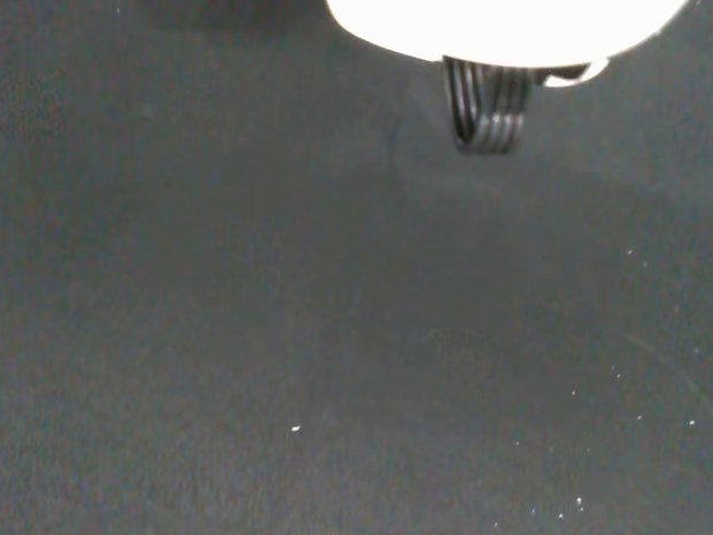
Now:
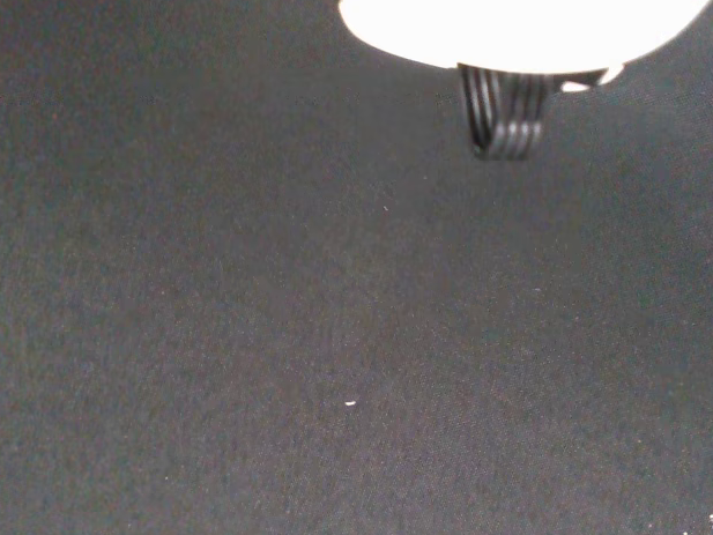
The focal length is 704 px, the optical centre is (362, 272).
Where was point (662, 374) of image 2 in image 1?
[529, 389]
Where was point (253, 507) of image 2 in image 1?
[220, 521]
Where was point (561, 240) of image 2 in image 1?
[446, 293]
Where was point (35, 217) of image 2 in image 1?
[42, 296]
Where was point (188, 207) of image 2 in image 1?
[164, 282]
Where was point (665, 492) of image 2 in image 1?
[540, 482]
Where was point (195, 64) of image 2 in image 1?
[169, 176]
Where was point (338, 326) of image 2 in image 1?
[283, 367]
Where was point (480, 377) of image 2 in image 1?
[394, 400]
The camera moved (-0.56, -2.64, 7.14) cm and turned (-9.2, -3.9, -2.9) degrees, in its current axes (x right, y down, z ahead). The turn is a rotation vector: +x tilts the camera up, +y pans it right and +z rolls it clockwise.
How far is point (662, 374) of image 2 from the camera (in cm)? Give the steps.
Match in image 1: (529, 389)
Lens distortion: small
Without the rotation = (529, 389) rotated by (9.2, 3.9, 2.9) degrees = (574, 285)
Disparity in y = 285 - 374 = -89 px
Pixels from centre = 285 - 272 = 13 px
Depth = (focal length × move down - pixels from centre × move ahead) / disparity = (704 × (-2.64) - 13 × 7.14) / (-89) = (-1858.56 - 92.82) / (-89) = -1951.38 / (-89) = 21.9 cm
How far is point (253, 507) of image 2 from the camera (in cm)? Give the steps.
Match in image 1: (220, 521)
Lens distortion: small
Without the rotation = (220, 521) rotated by (9.2, 3.9, 2.9) degrees = (265, 392)
Disparity in y = 392 - 507 = -115 px
Pixels from centre = 392 - 272 = 120 px
Depth = (focal length × move down - pixels from centre × move ahead) / disparity = (704 × (-2.64) - 120 × 7.14) / (-115) = (-1858.56 - 856.8) / (-115) = -2715.36 / (-115) = 23.6 cm
